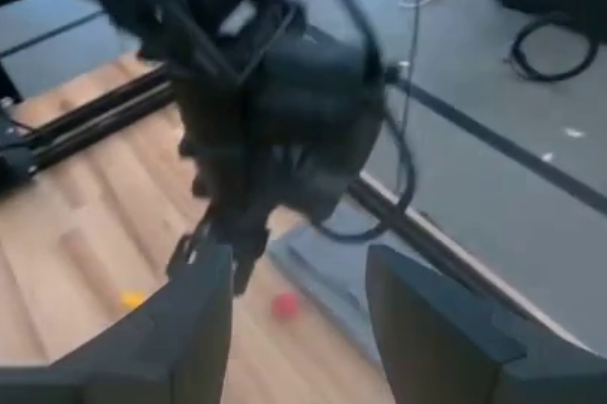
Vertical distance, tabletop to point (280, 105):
0.304 metres
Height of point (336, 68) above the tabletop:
0.323 metres
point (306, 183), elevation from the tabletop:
0.227 metres
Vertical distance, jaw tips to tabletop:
0.386 metres
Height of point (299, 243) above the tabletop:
0.018 metres
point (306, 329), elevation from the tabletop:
0.000 metres
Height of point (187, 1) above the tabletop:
0.363 metres
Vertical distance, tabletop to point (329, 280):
0.016 metres
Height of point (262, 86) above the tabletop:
0.311 metres
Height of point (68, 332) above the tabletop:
0.000 metres
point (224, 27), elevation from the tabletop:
0.343 metres
